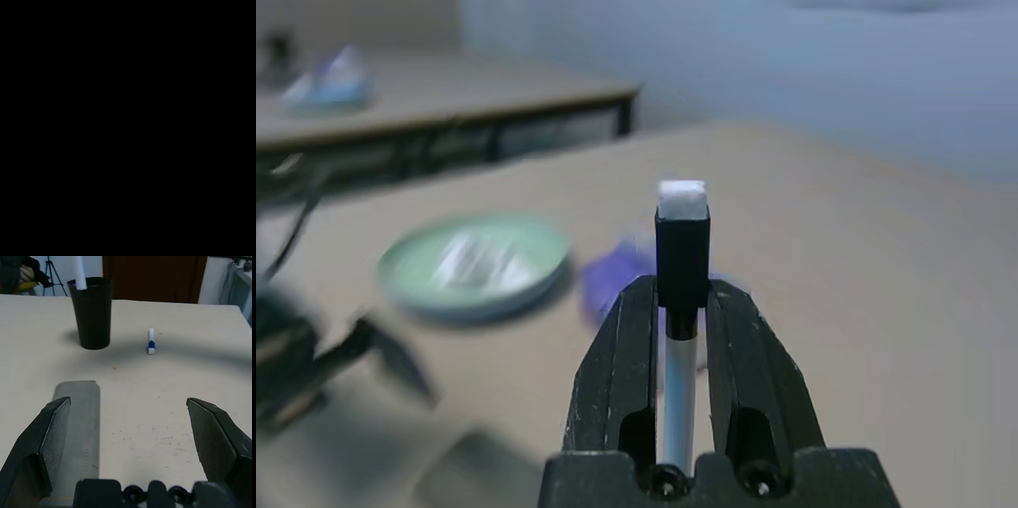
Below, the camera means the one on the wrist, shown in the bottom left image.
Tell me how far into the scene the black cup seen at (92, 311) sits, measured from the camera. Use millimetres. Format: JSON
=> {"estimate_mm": 342}
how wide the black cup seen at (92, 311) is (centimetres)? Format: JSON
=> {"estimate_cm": 6.0}
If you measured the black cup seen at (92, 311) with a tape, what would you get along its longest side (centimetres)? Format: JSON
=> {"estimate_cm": 13.3}
